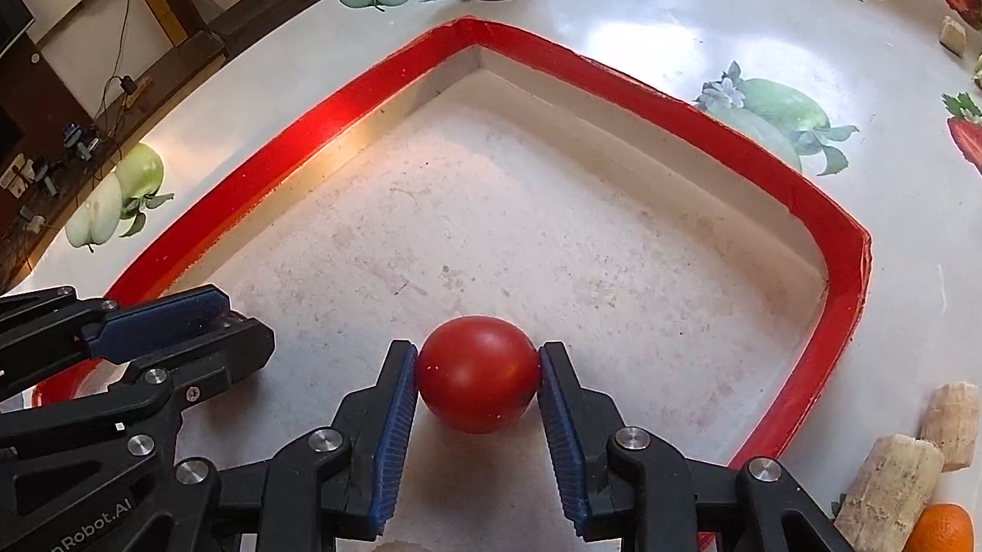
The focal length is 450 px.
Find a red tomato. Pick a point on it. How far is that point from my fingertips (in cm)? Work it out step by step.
Where the fingertips would meet: pixel (476, 362), depth ≈ 12.9 cm
Red tomato: pixel (475, 366), depth ≈ 10.6 cm
Ahead = object depth - fingertip depth = 10.6 - 12.9 = -2.3 cm
Right of the fingertips ≈ 0.0 cm
Down from the fingertips ≈ -0.5 cm
Straight-line distance = √(ahead² + right² + down²) = √((-2.3)² + 0.0² + (-0.5)²) = 2.4 cm
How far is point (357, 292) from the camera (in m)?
0.16
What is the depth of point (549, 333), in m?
0.14
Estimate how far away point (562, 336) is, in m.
0.14
